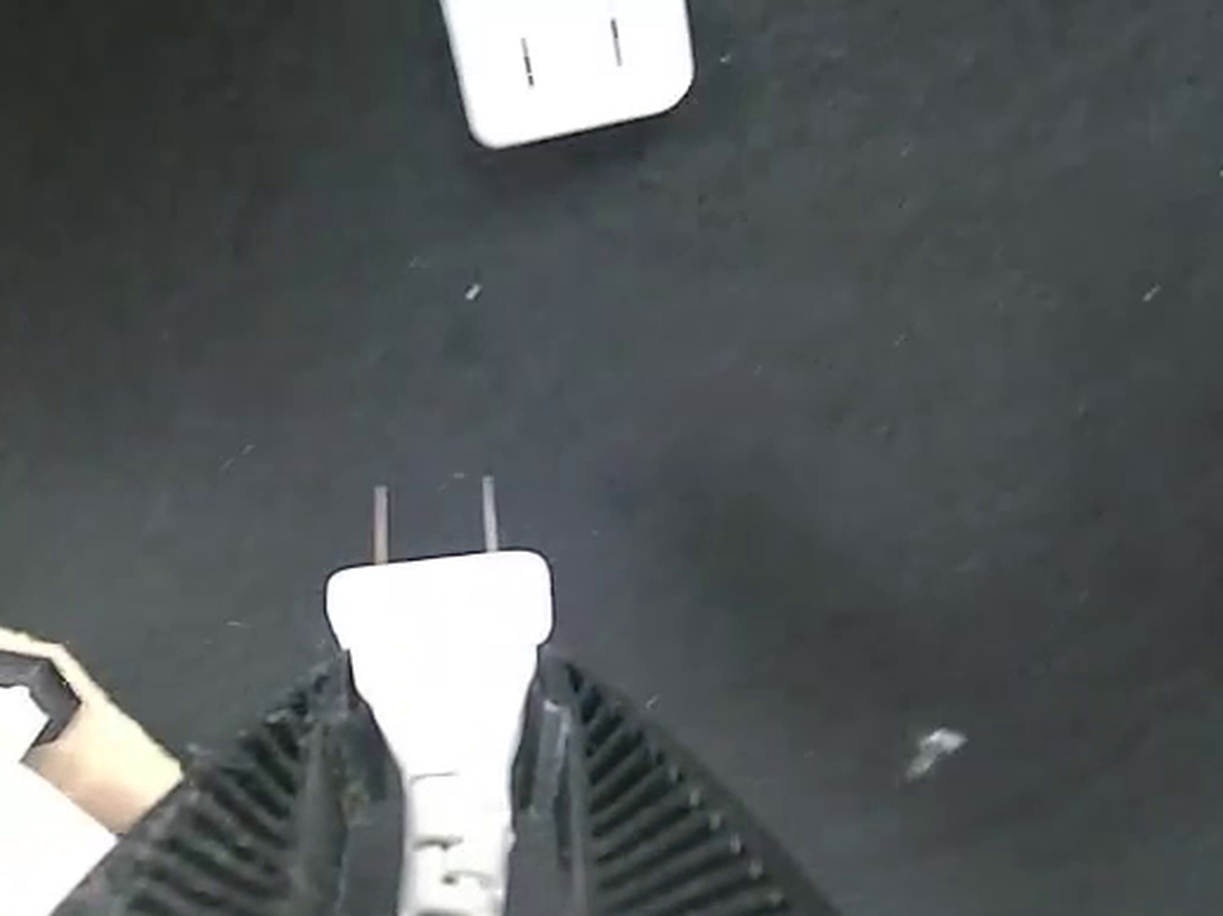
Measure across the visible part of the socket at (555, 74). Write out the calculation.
Real size: about 3.2 cm
Edges: (457, 74), (694, 74)
Size in pixels = 694 - 457 = 237 px
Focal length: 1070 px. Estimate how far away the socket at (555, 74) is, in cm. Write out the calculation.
Depth = focal length * real size / size in pixels = 1070 * 3.2 / 237 = 14.4 cm
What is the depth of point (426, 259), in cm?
17.7
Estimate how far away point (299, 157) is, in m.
0.170
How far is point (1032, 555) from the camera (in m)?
0.196
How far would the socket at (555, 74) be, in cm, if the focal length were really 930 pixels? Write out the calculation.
Depth = focal length * real size / size in pixels = 930 * 3.2 / 237 = 12.6 cm
